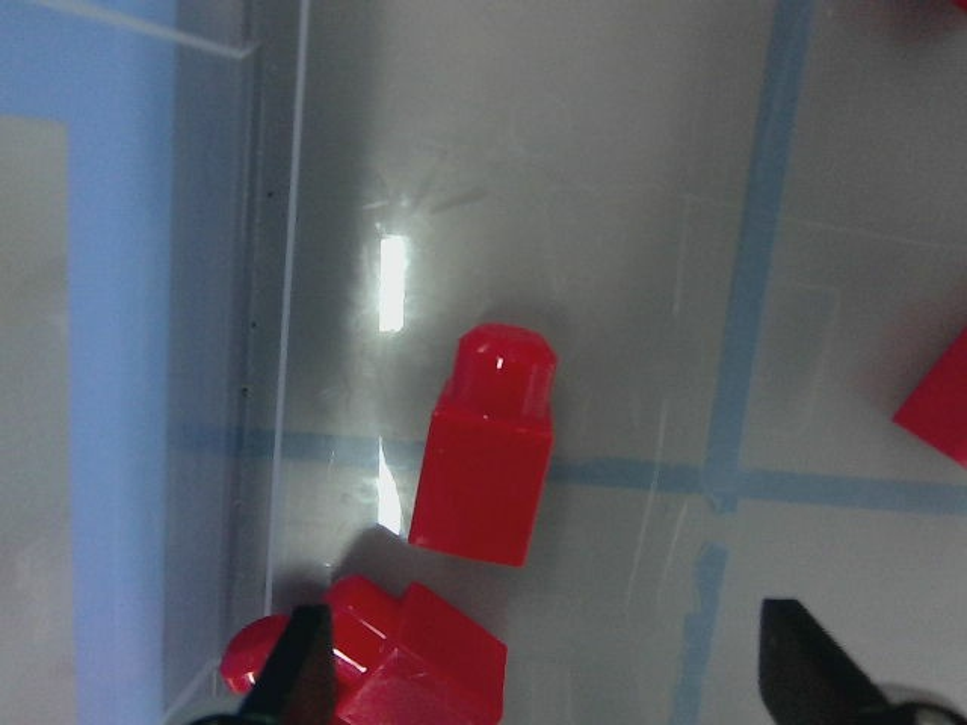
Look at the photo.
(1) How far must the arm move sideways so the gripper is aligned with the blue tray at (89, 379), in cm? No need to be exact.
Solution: Looks like 10cm to the left.
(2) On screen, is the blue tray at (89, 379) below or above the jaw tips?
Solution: The blue tray at (89, 379) appears above the jaw tips in the photo.
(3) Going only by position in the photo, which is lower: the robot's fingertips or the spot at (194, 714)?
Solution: In the photo, the spot at (194, 714) appears lower than the robot's fingertips.
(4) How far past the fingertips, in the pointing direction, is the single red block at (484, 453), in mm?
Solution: Something like 17mm.
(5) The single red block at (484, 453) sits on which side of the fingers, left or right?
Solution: That's left.
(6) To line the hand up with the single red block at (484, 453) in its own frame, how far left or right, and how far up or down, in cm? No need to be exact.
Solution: Go 1cm to the left and 3cm up.
